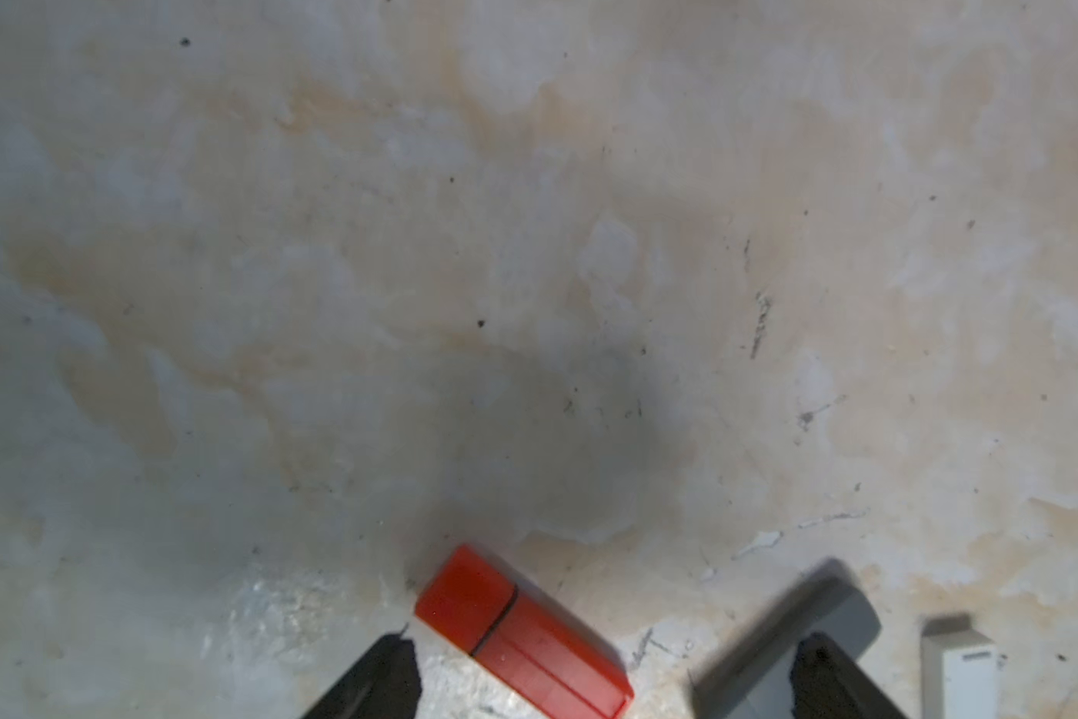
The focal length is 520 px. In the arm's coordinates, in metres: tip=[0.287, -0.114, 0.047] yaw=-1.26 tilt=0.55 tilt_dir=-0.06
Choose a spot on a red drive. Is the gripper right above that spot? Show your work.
Red drive: pixel (475, 605)
Where the gripper would land: (587, 584)
Error right in the image ≈ -0.027 m
Error up in the image ≈ -0.001 m
Image right, in the arm's axes = (cos(yaw), sin(yaw)) = (cos(-1.26), sin(-1.26)) = (0.306, -0.952)
Image up, in the arm's axes = (-sin(yaw), cos(yaw)) = (0.952, 0.306)
Move = error right * image right + error up * image up = -0.027 * (0.306, -0.952) + (-0.001) * (0.952, 0.306) = (-0.009, 0.025) m
Goal = tip + move = (0.287, -0.114) + (-0.009, 0.025) = (0.278, -0.089) m
Distance to move = sqrt((-0.009)^2 + 0.025^2) = 0.027 m
Lined up (within 0.02 m)? 0.027 >= 0.02, so no
